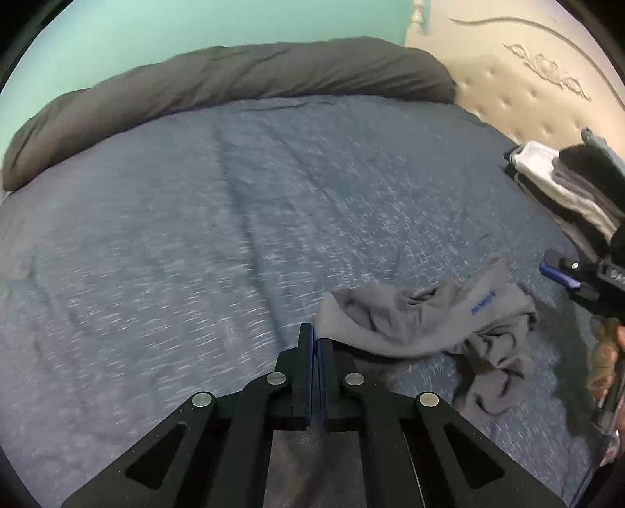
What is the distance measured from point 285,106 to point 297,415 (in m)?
0.659

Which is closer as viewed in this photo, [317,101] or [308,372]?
[308,372]

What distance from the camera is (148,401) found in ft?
0.428

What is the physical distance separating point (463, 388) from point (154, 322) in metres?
0.270

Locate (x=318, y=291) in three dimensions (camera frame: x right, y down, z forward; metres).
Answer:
(0.005, 0.021, 0.207)

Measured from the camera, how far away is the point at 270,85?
535mm

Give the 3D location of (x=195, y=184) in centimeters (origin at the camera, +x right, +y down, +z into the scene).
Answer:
(-16.0, -11.2, 29.0)

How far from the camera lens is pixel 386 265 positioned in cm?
23.1

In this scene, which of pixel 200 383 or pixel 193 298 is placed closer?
pixel 200 383

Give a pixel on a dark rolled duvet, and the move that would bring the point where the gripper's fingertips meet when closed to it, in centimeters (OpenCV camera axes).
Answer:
(219, 90), offset (-25.3, -51.0, 35.7)

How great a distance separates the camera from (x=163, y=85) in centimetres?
41.1

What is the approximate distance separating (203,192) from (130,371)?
229mm

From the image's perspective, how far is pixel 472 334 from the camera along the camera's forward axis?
141 mm

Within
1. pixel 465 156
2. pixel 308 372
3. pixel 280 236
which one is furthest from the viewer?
pixel 465 156

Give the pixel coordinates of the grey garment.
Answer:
(425, 324)

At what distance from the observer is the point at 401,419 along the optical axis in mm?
61

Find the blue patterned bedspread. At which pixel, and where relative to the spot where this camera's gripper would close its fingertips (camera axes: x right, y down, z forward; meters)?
(234,218), offset (-0.086, -0.088, 0.121)

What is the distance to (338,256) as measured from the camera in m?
0.231

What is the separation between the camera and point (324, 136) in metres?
0.412

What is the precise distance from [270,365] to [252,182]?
0.761 ft

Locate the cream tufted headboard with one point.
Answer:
(527,86)

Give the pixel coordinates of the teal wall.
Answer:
(195, 23)
